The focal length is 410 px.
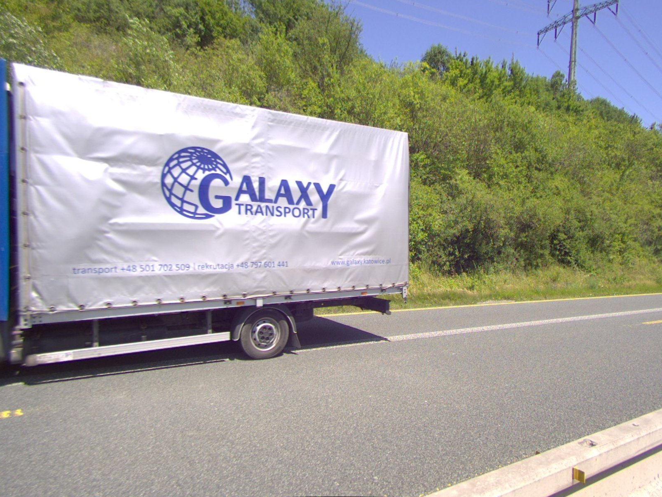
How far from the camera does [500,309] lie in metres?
10.3

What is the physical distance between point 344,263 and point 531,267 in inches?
638

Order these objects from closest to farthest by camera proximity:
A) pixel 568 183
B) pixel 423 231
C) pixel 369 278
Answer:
pixel 369 278 → pixel 423 231 → pixel 568 183

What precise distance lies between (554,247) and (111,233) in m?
20.9

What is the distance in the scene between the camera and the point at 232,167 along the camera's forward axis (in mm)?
5060

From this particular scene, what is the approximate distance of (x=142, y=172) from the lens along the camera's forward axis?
465 centimetres

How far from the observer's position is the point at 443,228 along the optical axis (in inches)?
270

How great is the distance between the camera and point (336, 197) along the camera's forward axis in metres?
5.84

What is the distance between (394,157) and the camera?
6385mm

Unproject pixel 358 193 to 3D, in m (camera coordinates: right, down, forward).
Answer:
(0.40, -0.78, 6.03)

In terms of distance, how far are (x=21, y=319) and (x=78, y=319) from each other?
60 centimetres

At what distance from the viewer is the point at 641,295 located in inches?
574

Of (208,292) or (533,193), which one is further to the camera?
(533,193)

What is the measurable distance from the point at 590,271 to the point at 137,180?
823 inches

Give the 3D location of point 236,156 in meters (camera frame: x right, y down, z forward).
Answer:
(-1.18, -1.10, 5.10)

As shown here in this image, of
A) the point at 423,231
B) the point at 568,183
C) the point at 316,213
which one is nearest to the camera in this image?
the point at 316,213

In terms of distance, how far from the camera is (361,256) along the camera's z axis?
19.9 ft

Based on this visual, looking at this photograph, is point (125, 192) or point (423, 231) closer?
point (125, 192)

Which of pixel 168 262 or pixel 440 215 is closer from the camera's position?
pixel 168 262

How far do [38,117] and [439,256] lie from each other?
5690 millimetres

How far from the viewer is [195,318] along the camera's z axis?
5.46 metres

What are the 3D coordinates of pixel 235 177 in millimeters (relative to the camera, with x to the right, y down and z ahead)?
(-1199, -847, 5134)

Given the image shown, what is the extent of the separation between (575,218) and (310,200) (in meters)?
20.9
